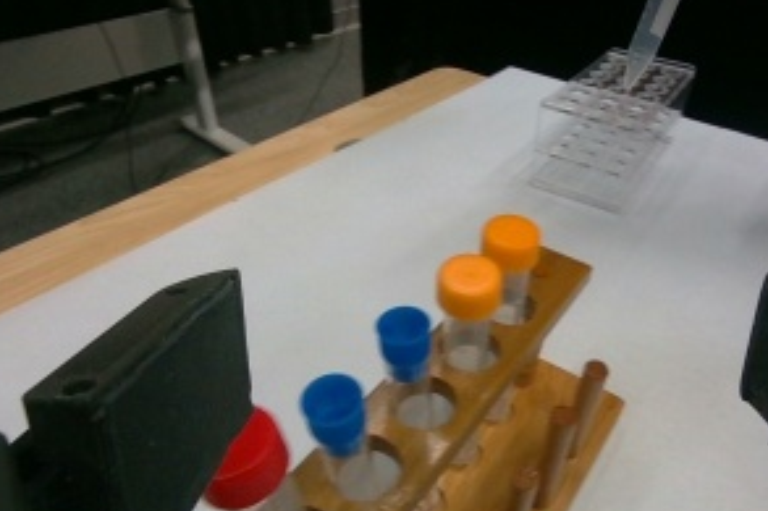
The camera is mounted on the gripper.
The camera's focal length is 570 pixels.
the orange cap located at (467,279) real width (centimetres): 2.0
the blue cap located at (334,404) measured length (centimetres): 2.1
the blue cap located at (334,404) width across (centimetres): 1.5
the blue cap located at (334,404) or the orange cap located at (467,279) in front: blue cap
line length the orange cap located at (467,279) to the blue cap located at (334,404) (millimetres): 59
